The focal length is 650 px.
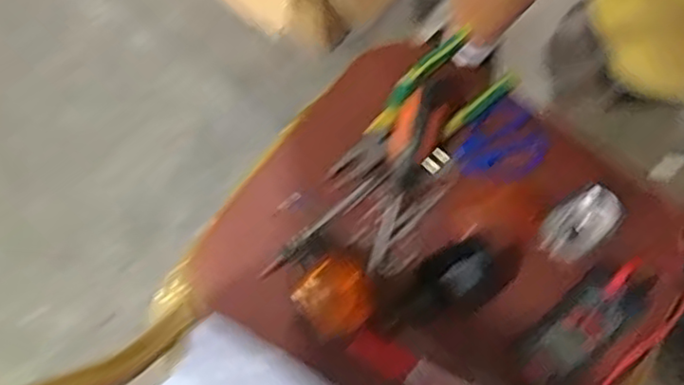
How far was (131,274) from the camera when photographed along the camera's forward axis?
1052 mm

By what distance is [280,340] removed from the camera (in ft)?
1.87

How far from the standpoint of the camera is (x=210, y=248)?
60.5cm

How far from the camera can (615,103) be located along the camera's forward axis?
1.06 meters

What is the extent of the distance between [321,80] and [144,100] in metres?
0.30

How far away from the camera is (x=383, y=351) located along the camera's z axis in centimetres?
56.3

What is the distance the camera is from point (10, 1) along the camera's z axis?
3.715ft

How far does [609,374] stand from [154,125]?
799mm

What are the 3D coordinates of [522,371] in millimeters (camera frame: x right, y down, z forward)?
(152, 151, 553)

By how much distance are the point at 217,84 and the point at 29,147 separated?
325 mm

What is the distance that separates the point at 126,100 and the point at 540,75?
2.337ft

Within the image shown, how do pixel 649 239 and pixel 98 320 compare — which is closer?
pixel 649 239

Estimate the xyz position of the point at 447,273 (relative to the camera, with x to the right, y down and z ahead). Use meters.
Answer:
(0.094, 0.072, 0.581)

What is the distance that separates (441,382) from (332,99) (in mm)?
282

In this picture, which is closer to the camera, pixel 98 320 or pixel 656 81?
pixel 656 81

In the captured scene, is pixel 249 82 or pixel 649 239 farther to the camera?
pixel 249 82

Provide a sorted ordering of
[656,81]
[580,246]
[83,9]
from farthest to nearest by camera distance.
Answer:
[83,9] → [656,81] → [580,246]

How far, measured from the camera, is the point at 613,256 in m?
0.58

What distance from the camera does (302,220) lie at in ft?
1.99

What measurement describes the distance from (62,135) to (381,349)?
2.483 ft

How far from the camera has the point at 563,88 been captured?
1145 millimetres

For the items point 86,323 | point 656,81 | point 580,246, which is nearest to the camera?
point 580,246

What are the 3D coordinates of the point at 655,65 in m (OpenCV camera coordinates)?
(0.404, -0.163, 0.844)
